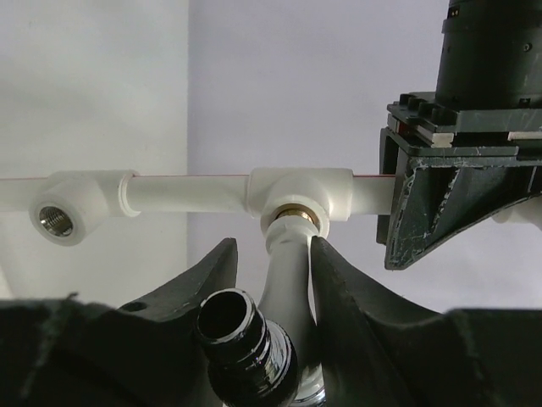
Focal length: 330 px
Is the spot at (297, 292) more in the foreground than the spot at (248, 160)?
yep
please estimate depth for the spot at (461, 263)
roughly 70.3 cm
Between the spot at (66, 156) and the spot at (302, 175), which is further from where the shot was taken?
the spot at (66, 156)
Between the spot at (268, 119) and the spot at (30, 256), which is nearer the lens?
the spot at (30, 256)
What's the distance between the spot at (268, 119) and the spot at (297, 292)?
roughly 65.6 cm
